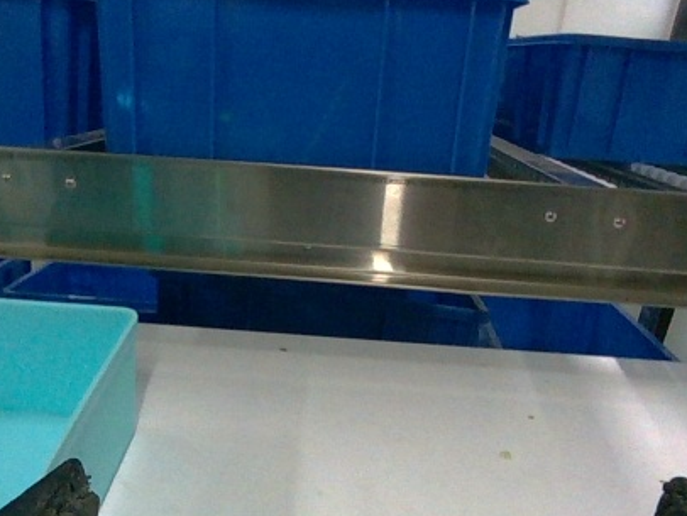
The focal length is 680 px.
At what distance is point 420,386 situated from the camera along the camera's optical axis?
60.7 centimetres

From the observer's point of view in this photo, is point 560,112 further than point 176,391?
Yes

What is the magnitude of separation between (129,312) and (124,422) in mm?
82

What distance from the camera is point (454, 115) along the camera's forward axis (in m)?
0.599

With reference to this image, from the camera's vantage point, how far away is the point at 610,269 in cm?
61.9

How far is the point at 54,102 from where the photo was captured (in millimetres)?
731

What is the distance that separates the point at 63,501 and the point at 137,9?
1.812 feet

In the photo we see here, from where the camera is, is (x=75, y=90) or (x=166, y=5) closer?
(x=166, y=5)

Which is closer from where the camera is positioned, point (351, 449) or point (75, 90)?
point (351, 449)

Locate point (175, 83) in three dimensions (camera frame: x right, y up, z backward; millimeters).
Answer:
(-143, 147, -588)

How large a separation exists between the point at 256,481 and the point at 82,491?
405mm

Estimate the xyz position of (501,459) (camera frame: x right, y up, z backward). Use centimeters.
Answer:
(12.4, -15.8, -52.4)

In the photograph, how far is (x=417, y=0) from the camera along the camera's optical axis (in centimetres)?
56.7

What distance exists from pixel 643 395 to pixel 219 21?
50.1 centimetres

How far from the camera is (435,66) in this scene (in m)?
0.586

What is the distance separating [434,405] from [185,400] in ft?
0.702

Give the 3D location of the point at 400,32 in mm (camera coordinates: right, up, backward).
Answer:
(45, 182, -576)

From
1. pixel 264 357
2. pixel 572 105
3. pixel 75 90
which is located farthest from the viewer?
pixel 572 105

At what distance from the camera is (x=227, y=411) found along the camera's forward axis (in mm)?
549

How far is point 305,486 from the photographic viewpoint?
477 mm

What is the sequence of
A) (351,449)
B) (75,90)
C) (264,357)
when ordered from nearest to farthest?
1. (351,449)
2. (264,357)
3. (75,90)

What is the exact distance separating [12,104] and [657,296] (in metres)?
0.675

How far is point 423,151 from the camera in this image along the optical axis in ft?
2.005
